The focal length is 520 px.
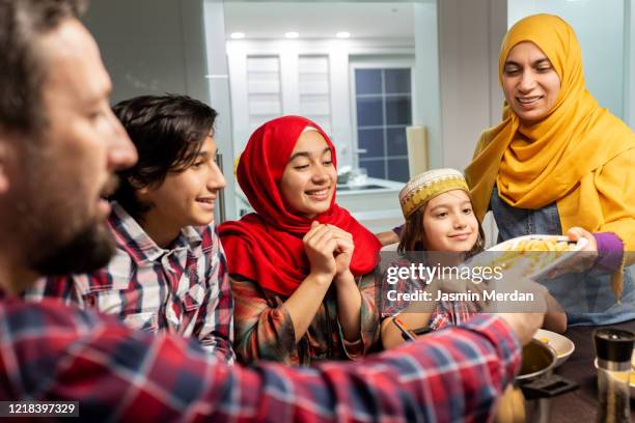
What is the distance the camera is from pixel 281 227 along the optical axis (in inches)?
51.4

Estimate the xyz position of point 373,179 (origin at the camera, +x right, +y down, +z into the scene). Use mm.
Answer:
(478, -272, 4516)

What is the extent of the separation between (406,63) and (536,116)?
427 centimetres

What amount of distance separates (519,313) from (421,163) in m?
2.13

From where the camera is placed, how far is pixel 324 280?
1.15 metres

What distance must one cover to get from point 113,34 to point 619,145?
195 centimetres

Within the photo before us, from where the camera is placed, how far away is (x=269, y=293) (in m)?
1.22

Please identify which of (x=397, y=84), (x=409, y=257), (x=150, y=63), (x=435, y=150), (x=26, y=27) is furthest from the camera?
(x=397, y=84)

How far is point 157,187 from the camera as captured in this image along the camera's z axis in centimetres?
106

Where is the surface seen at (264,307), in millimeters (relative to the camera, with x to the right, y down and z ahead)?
(-121, 218, 1192)

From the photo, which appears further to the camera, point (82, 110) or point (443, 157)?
point (443, 157)

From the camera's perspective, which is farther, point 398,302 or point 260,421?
point 398,302

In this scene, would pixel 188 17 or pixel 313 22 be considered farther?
pixel 313 22

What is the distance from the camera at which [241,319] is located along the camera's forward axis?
3.87 feet

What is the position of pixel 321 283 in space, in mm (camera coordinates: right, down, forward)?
(8, 158, 1147)

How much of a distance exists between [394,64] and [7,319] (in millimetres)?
5461

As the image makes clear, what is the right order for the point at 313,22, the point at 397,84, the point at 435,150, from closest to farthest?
the point at 435,150, the point at 313,22, the point at 397,84

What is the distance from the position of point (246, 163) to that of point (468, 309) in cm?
67

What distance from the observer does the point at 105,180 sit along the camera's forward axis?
22.5 inches

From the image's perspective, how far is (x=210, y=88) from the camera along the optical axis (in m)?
2.31

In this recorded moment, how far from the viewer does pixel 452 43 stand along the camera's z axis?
101 inches

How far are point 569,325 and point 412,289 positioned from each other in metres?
0.47

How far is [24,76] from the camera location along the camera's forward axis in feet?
1.58
